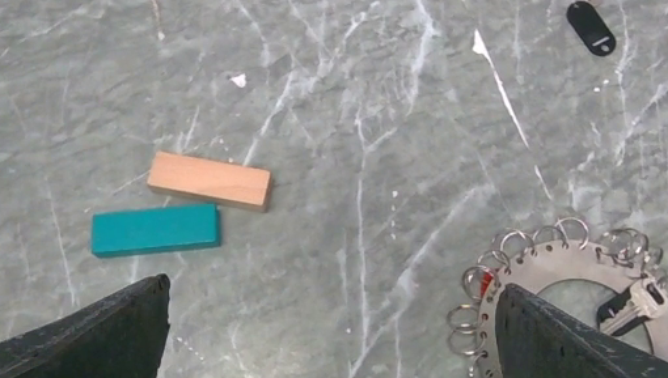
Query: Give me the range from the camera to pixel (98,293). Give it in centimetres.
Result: 34.8
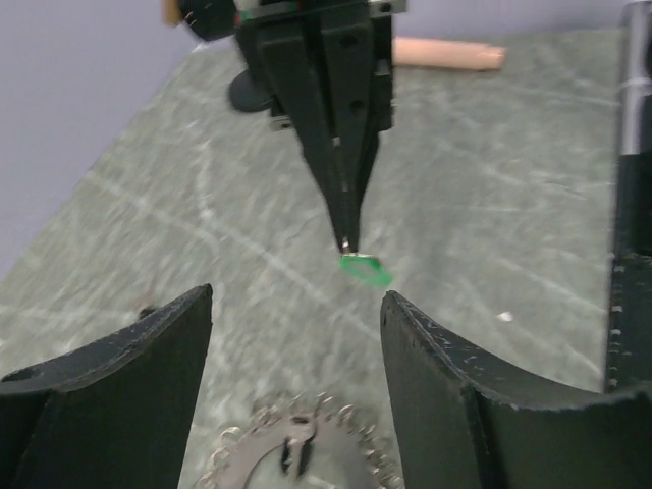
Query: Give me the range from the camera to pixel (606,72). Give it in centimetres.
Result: 51.3
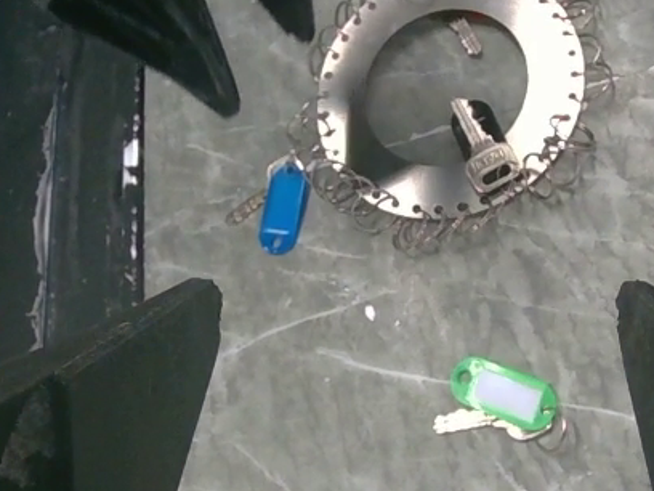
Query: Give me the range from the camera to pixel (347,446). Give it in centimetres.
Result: 32.9
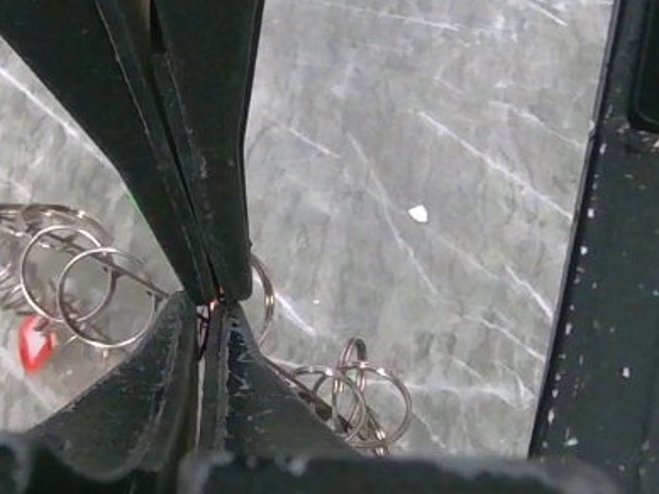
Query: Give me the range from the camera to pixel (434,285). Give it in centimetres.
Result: 35.7
